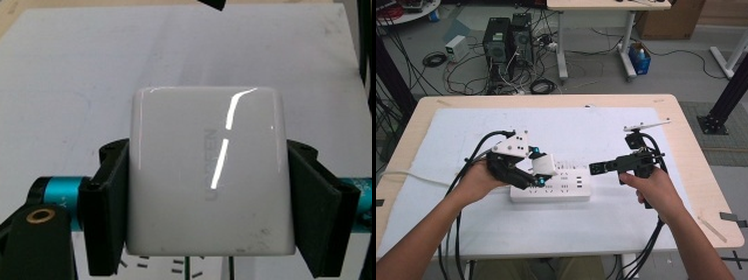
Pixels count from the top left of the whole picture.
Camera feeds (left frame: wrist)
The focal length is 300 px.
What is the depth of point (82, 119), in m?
0.340
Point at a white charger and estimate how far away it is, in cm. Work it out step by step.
Position in the image: (209, 174)
Edges: (210, 87), (210, 256)
Size in the image = 256 - 87 = 169 px
Physical size ≈ 4.4 cm
Depth = focal length × physical size / size in the image = 300 × 4.4 / 169 = 7.8 cm
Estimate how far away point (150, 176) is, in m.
0.076
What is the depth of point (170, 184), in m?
0.075
